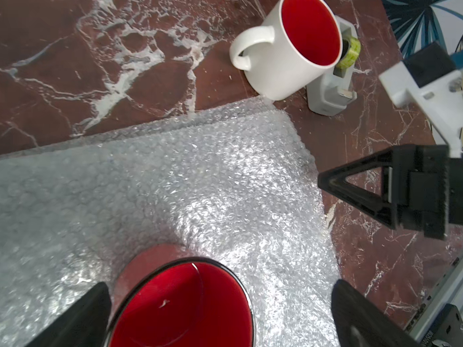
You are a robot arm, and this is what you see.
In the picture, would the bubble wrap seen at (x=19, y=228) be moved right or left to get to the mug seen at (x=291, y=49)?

Right

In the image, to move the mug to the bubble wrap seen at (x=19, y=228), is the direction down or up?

Down

